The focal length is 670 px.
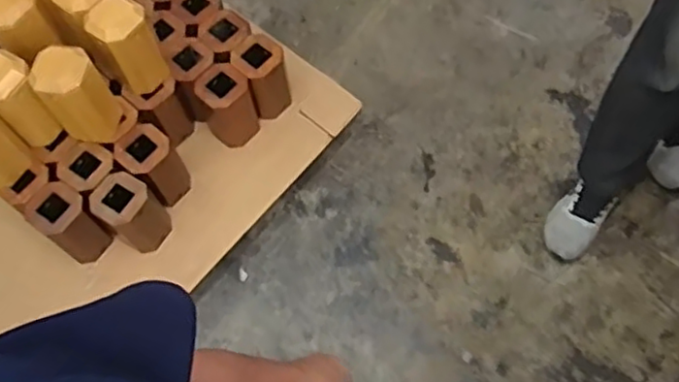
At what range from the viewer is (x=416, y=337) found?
1.460 meters

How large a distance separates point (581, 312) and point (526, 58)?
2.216ft

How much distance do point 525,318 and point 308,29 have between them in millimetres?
951

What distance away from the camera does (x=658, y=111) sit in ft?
4.218

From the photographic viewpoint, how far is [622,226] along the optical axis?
1.578 meters

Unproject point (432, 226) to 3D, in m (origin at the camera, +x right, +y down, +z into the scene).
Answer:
(0.217, 0.083, 1.573)

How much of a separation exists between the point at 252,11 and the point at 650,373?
4.429 feet

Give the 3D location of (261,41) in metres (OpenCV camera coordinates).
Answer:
(-0.173, -0.332, 1.488)

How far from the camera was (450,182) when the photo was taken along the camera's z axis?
5.298 ft

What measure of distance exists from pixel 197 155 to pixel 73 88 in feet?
1.239

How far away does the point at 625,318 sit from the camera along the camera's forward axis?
144.3 cm

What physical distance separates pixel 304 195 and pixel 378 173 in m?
0.189

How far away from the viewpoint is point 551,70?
174.8cm

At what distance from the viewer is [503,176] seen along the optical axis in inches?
63.77

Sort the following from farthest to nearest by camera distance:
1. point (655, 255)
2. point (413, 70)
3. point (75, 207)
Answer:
point (413, 70) → point (655, 255) → point (75, 207)

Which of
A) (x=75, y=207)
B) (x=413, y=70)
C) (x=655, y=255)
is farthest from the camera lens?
(x=413, y=70)

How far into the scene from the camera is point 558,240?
59.89 inches

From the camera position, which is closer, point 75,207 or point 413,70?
point 75,207

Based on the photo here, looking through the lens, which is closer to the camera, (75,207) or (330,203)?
(75,207)

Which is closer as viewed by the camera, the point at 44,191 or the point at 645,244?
the point at 44,191

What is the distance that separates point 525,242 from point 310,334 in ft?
1.751

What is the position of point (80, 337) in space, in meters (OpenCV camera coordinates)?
(-0.132, 0.075, 0.343)

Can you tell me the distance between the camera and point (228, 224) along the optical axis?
4.938 feet
